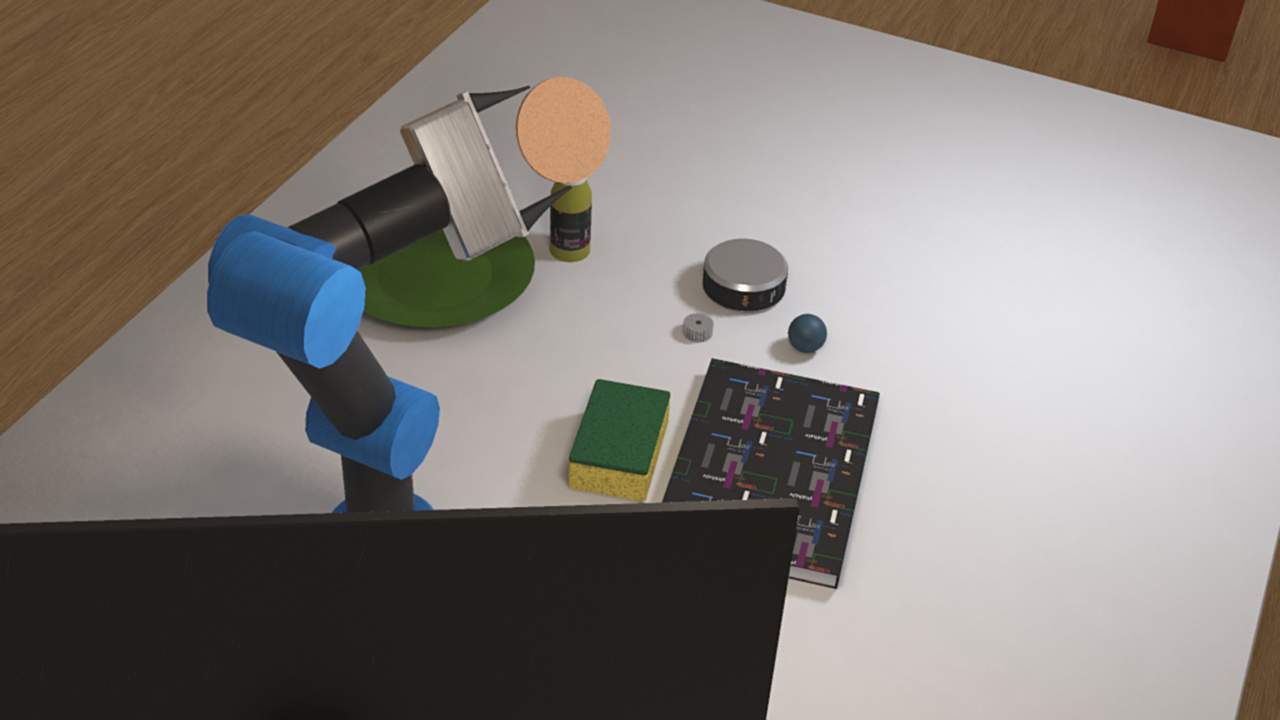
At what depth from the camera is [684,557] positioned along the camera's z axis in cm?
85.4

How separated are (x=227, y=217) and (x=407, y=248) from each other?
1.658 meters

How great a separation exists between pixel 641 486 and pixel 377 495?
0.807ft

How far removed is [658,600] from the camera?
2.869ft

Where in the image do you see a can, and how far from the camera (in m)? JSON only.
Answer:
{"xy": [745, 275], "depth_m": 1.647}

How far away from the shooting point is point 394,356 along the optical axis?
62.35 inches

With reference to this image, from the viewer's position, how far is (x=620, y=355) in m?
1.600

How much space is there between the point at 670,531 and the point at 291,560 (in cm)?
19.1

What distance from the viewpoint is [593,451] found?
4.734ft

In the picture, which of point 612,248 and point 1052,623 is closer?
point 1052,623

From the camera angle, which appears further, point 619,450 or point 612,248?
point 612,248

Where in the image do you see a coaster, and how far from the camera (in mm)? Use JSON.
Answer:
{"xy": [563, 130], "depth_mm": 1426}

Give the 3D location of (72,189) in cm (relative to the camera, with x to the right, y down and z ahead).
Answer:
(-113.1, -34.0, 329.8)

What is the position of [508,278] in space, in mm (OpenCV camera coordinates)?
(-132, -82, 1664)

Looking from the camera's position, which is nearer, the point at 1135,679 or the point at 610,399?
the point at 1135,679

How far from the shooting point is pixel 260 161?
3.400 meters

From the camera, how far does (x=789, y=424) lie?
151.3 cm

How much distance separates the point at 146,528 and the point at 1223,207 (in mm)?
1382

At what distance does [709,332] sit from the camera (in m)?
1.618
